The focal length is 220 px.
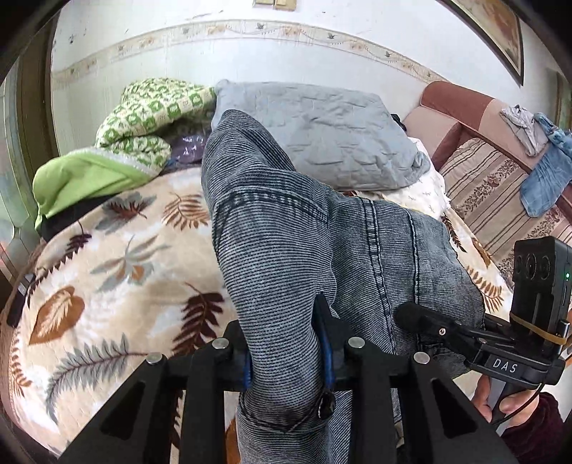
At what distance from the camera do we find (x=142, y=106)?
0.410 meters

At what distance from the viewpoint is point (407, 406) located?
0.052m

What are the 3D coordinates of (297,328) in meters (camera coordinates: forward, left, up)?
(0.082, -0.005, -0.033)

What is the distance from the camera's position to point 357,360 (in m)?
0.071

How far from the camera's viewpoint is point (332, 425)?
0.087 meters

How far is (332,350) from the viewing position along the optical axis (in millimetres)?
77

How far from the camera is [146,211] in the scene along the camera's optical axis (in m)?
0.444

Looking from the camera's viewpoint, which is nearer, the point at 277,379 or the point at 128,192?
the point at 277,379

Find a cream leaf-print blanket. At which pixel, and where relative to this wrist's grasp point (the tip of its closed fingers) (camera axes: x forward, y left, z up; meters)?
(107, 278), offset (0.160, 0.313, -0.025)

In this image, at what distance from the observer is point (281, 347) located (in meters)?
0.076

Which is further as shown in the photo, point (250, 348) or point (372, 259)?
point (372, 259)

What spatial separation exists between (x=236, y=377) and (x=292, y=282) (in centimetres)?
4.4

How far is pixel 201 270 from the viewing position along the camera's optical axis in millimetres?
340

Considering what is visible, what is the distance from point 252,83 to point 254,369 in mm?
703

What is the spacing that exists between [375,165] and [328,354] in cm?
57.3

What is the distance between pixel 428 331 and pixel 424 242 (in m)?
0.080

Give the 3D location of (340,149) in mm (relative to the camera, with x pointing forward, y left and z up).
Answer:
(515, -145, 248)

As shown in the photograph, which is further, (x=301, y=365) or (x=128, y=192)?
(x=128, y=192)
